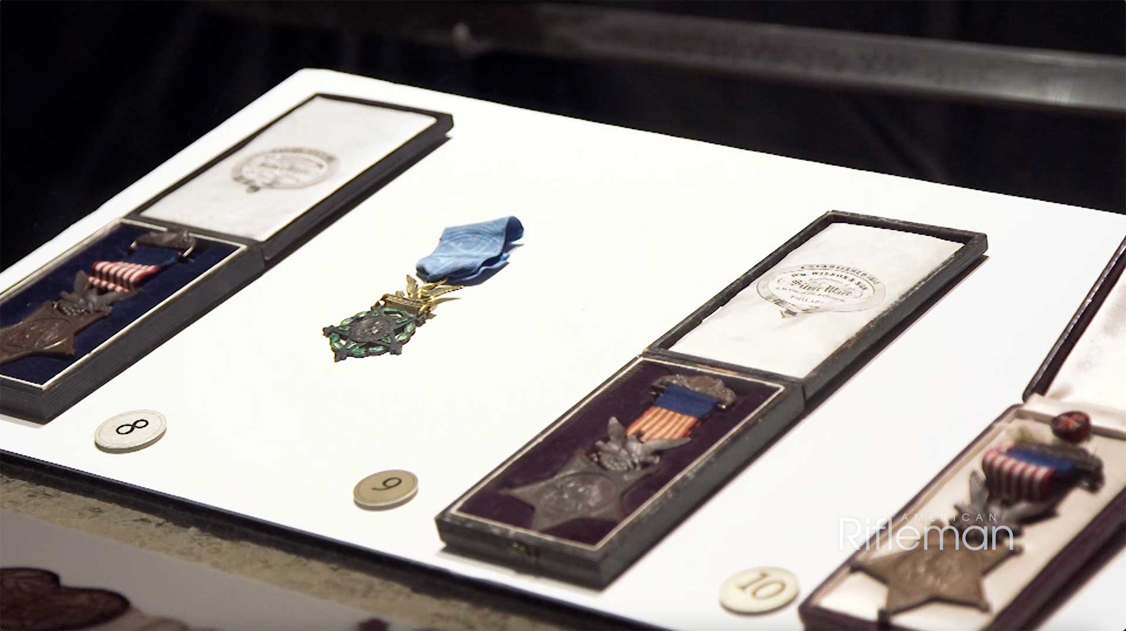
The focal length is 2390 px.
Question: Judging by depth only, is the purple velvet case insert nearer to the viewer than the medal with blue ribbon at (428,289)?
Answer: Yes.

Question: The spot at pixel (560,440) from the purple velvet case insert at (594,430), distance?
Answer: Roughly 1.4 centimetres.

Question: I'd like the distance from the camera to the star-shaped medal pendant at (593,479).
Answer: Roughly 86.0 centimetres.

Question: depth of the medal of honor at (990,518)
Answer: Roughly 81.7 centimetres.

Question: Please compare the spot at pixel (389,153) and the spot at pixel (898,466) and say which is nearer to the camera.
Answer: The spot at pixel (898,466).

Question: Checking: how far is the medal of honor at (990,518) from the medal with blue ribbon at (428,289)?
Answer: Roughly 30.9 centimetres.

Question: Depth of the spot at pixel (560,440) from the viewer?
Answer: Roughly 88.8 centimetres.

